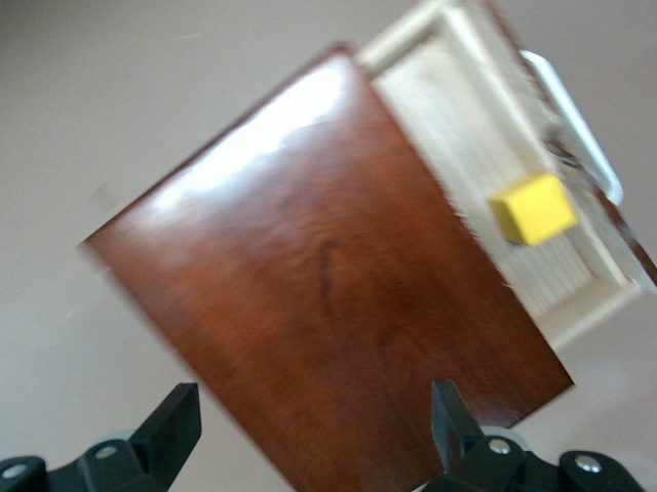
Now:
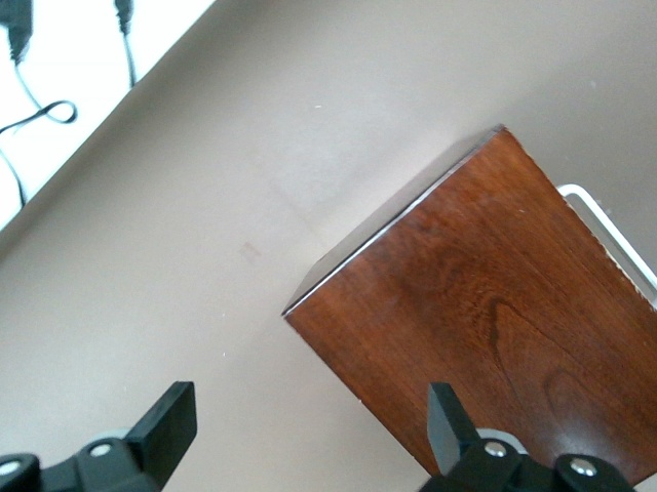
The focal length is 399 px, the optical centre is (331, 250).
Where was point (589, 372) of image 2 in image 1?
[426, 332]
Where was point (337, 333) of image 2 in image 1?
[146, 271]
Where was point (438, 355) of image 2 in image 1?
[262, 303]
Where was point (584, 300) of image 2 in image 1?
[423, 250]
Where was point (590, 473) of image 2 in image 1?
on the gripper
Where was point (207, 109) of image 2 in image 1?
[60, 20]
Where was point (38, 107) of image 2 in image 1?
out of view
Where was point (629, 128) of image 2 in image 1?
hidden
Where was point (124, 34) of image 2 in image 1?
out of view
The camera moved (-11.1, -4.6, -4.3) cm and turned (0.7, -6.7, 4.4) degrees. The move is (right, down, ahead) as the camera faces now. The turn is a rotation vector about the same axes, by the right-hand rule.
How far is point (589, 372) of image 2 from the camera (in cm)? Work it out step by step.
Same point in image 1: (426, 332)
Lens distortion: small
With the camera's turn undone = (426, 332) rotated by (-0.7, 6.7, -4.4) degrees = (484, 331)
Parallax in x = 484 - 589 = -105 px
Pixels from centre = 484 - 331 = 153 px
Depth = (focal length * move right - pixels from centre * move ahead) / parallax = (399 * (-11.1) - 153 * (-4.3)) / (-105) = (-4428.9 - (-657.9)) / (-105) = -3771 / (-105) = 35.9 cm
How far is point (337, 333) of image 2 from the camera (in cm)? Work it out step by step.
Same point in image 1: (146, 271)
Lens distortion: small
With the camera's turn undone = (146, 271) rotated by (-0.7, 6.7, -4.4) degrees = (202, 287)
Parallax in x = 202 - 337 = -135 px
Pixels from centre = 202 - 331 = -129 px
Depth = (focal length * move right - pixels from centre * move ahead) / parallax = (399 * (-11.1) - (-129) * (-4.3)) / (-135) = (-4428.9 - 554.7) / (-135) = -4983.6 / (-135) = 36.9 cm
